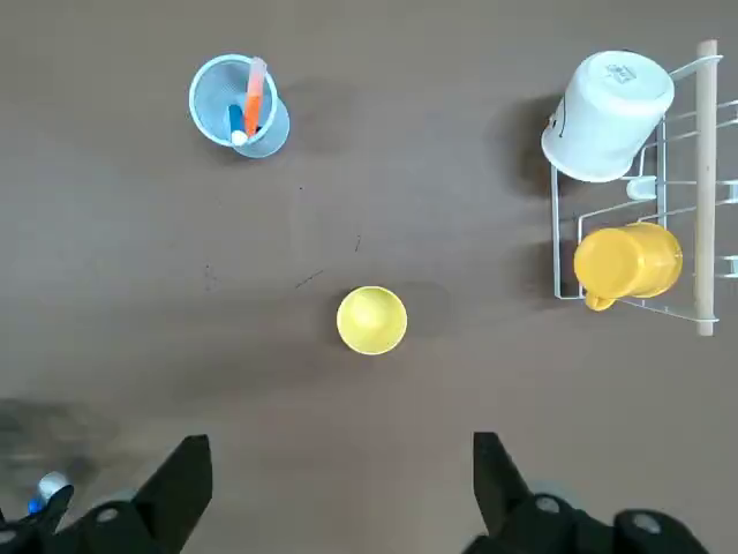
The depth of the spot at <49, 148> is 0.551m.
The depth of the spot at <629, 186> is 0.403m.
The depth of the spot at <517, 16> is 0.521m.
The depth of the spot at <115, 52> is 0.536m.
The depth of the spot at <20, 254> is 0.568m.
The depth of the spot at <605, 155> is 0.423m.
